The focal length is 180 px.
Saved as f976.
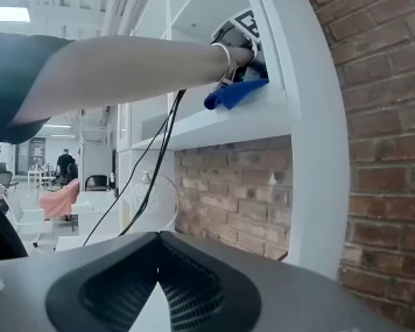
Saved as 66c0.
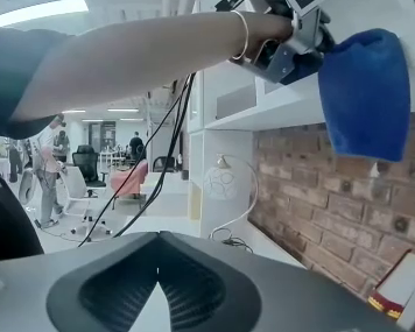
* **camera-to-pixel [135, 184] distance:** 2.860 m.
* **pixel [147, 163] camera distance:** 2.974 m.
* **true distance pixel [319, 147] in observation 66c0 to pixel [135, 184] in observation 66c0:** 2.816 m.
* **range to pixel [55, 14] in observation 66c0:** 0.968 m.
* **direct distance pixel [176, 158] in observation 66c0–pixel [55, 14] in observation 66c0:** 2.660 m.
